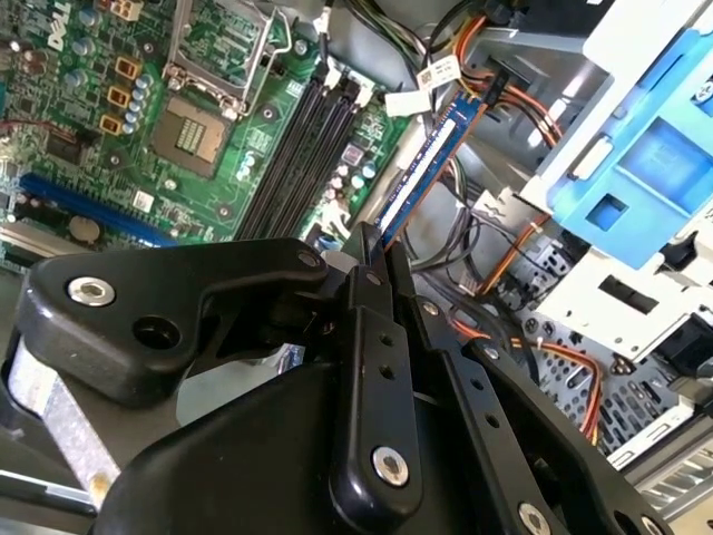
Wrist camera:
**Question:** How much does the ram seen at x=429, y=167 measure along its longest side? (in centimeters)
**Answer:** 5.3 centimeters.

